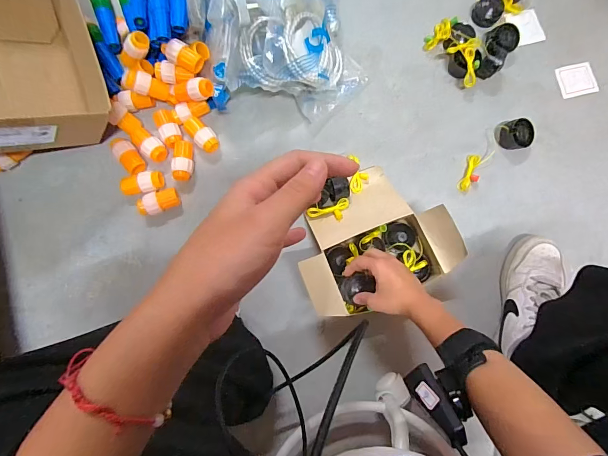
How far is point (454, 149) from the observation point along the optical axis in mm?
623

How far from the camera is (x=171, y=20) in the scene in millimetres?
528

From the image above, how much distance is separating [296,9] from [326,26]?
0.082 metres

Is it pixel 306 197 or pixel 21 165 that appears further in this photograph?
pixel 21 165

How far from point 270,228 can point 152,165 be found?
535mm

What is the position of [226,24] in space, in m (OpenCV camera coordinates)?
(-0.122, -0.321, 0.542)

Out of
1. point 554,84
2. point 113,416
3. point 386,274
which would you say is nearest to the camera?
point 113,416

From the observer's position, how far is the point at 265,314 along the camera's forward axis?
1.916ft

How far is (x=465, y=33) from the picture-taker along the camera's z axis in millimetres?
610

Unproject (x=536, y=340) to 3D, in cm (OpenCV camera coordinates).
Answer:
(30.0, 14.5, 46.3)

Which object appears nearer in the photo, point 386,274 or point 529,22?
point 386,274

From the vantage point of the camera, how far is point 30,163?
60.1 centimetres

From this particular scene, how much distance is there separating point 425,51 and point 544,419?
1.973ft

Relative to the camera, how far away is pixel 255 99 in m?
0.612

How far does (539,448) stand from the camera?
25.8 cm

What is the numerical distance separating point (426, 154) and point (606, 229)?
34.1cm

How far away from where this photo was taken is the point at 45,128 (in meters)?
0.495

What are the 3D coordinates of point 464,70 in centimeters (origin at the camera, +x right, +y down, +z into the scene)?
(27.9, -27.6, 60.1)

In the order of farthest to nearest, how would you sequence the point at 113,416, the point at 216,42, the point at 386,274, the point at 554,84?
the point at 554,84 > the point at 216,42 > the point at 386,274 > the point at 113,416

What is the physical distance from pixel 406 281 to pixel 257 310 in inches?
9.91

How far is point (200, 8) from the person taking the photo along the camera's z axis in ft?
1.774

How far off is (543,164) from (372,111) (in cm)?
31.7
